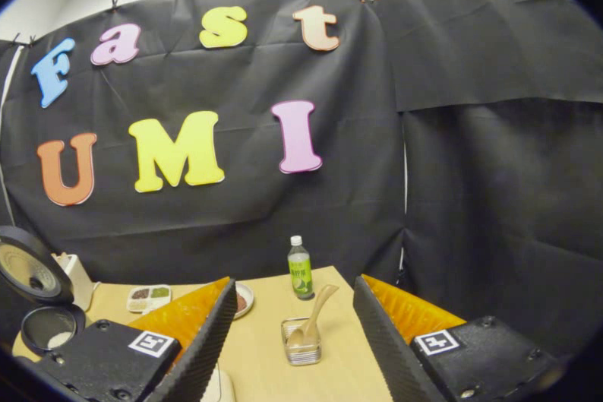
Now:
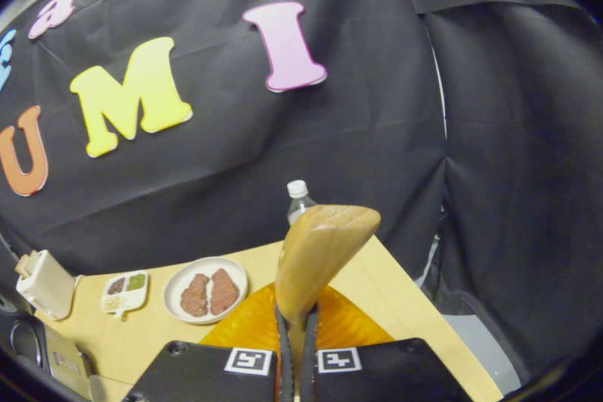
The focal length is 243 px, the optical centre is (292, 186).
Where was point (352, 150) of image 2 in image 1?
[332, 218]
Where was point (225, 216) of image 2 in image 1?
[233, 255]
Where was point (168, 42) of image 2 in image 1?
[214, 116]
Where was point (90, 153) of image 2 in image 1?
[137, 188]
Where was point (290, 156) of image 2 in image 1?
[288, 219]
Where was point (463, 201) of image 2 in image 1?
[416, 260]
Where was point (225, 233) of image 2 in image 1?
[230, 268]
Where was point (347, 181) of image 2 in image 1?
[326, 240]
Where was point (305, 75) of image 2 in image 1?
[307, 164]
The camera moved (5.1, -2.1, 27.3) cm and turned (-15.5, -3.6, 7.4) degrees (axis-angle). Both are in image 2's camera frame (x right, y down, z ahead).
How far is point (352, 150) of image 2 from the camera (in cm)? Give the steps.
Same point in image 1: (332, 218)
Lens distortion: too large to triangulate
Estimated depth ≈ 68.9 cm
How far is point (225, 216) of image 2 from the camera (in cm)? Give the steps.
Same point in image 1: (233, 255)
Lens distortion: too large to triangulate
Estimated depth ≈ 70.3 cm
